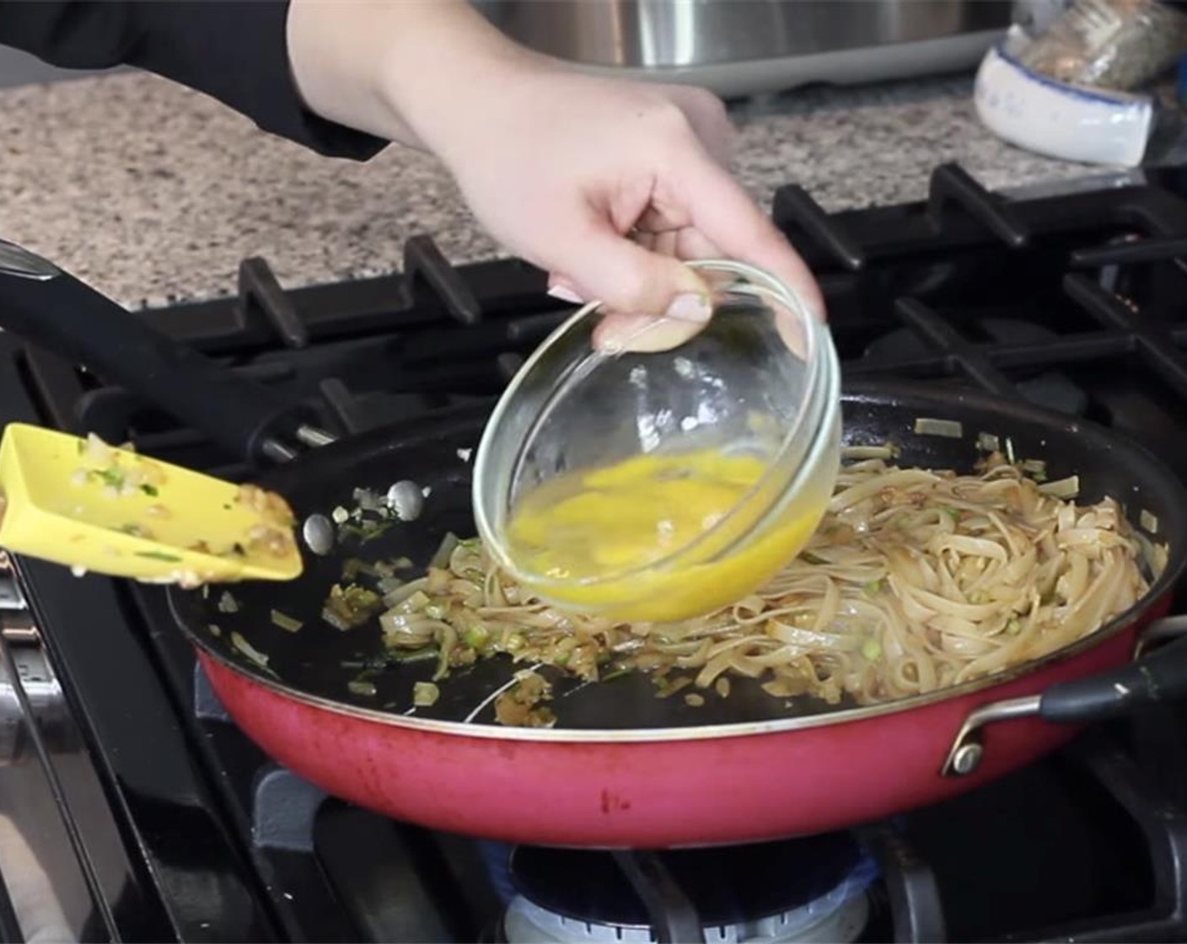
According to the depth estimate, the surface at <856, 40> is 130 cm from the camera.
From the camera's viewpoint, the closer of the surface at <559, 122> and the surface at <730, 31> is the surface at <559, 122>.
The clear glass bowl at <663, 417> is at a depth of 95 cm.
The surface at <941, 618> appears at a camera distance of 90 cm.
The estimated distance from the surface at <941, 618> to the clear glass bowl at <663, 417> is 11 cm.
